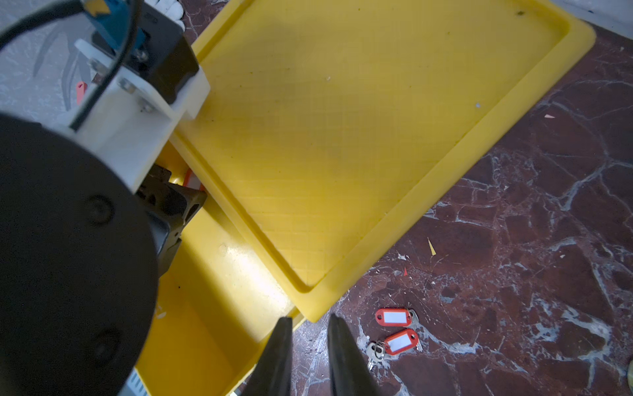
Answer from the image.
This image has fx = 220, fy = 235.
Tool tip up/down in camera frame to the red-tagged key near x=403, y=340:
Down
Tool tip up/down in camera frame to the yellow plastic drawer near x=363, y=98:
Up
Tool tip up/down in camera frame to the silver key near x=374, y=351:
Down
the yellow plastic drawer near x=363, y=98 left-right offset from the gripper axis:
Right: 3.2 centimetres
